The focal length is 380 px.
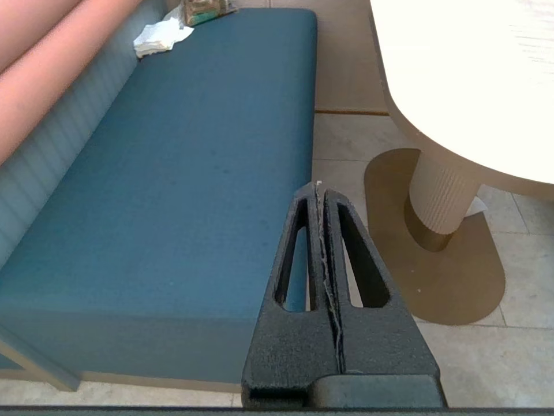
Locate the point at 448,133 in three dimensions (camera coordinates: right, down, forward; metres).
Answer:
(0.172, -0.074, 0.372)

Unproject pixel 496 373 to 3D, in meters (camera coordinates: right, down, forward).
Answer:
(0.591, 0.445, 0.987)

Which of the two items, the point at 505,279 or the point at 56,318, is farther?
the point at 505,279

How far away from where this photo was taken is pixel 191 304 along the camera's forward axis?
1.900 ft

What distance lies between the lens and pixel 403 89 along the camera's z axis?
42.9cm

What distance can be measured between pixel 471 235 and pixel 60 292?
1204 mm

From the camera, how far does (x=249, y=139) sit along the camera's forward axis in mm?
844

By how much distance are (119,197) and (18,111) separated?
0.22 meters

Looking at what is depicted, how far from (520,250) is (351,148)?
72.3 centimetres

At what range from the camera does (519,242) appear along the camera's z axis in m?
1.25

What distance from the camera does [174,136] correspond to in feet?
2.84

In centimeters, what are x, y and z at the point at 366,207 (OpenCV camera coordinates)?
(32.7, -0.4, 135.7)

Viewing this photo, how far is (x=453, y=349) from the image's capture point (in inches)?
40.81

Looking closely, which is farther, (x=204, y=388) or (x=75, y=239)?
(x=204, y=388)

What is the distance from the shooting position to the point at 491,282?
1.14 meters

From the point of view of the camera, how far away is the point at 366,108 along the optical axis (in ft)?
5.64

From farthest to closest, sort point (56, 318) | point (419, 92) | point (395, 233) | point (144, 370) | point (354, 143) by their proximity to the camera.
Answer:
point (354, 143), point (395, 233), point (144, 370), point (56, 318), point (419, 92)

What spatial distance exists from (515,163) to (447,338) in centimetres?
86.9

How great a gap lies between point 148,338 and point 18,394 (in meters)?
0.53

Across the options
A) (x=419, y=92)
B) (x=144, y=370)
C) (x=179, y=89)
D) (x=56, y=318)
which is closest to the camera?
(x=419, y=92)

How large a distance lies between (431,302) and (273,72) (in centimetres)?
80.9

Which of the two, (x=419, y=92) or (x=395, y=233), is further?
(x=395, y=233)

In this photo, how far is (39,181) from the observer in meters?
0.73
